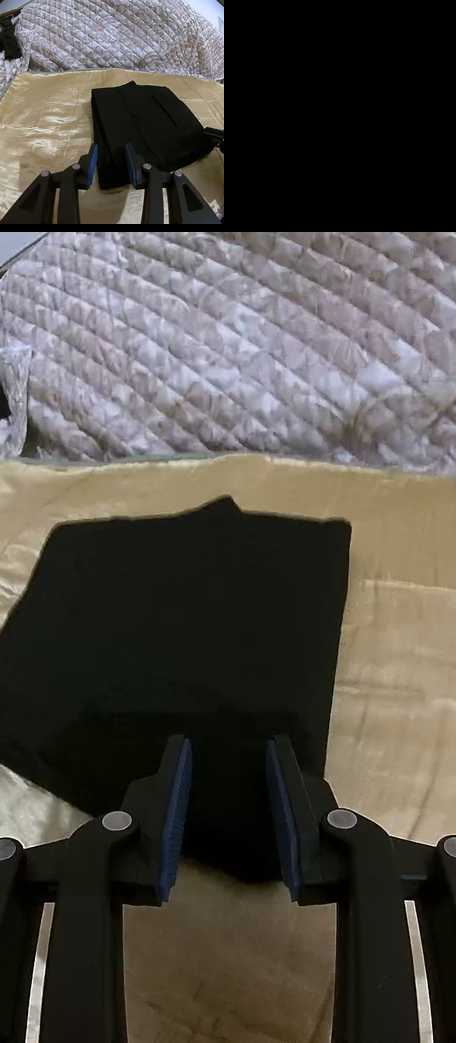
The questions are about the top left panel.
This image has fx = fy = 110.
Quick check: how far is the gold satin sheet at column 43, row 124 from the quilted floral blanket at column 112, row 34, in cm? 37.9 cm
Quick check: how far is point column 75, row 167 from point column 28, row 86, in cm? 33.1 cm
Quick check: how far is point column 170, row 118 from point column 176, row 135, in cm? 3.6 cm
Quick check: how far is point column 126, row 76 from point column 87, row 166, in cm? 30.8 cm
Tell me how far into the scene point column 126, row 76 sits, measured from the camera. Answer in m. 0.329 m
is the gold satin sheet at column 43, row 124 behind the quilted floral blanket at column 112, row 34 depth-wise No
